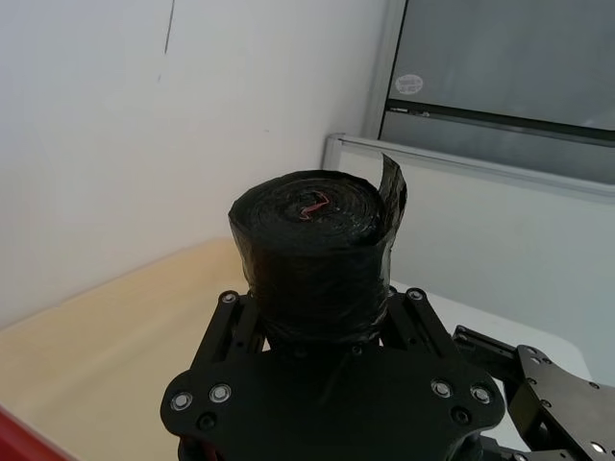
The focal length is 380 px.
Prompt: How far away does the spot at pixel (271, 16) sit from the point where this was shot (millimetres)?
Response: 534

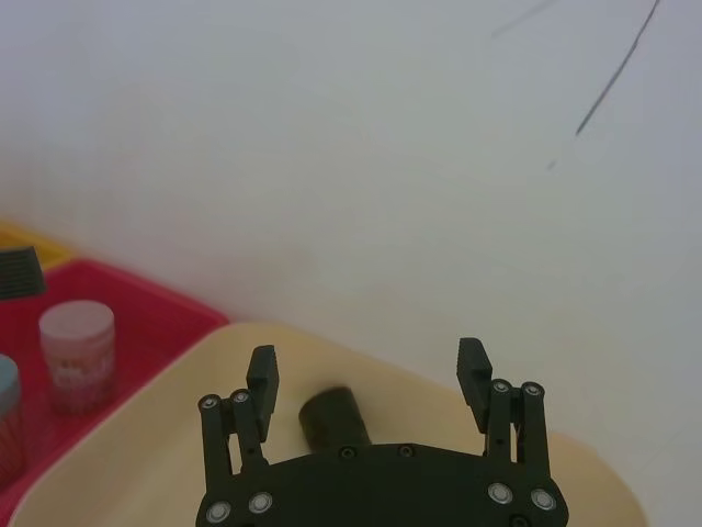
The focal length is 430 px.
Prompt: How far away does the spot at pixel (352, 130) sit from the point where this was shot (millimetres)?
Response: 326

